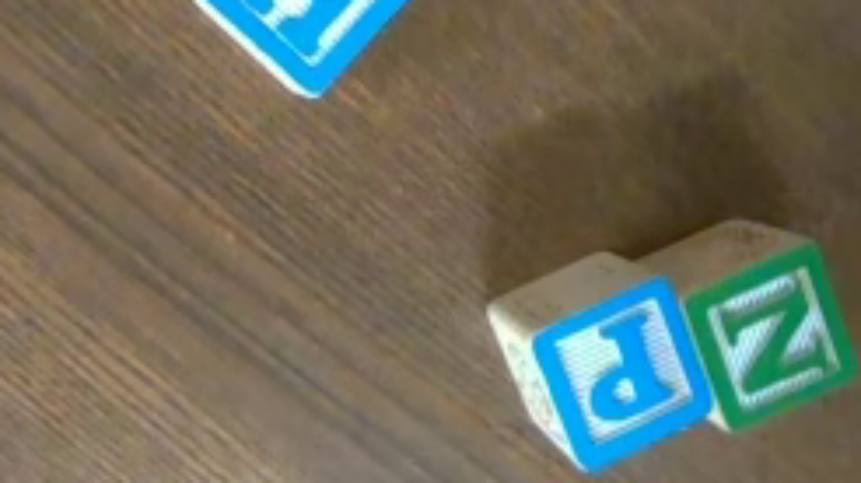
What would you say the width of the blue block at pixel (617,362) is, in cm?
2.9 centimetres
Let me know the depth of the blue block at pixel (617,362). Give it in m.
0.217 metres
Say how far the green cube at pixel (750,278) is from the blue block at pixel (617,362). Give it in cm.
3.1 centimetres
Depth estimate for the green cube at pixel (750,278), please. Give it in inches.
8.6 inches
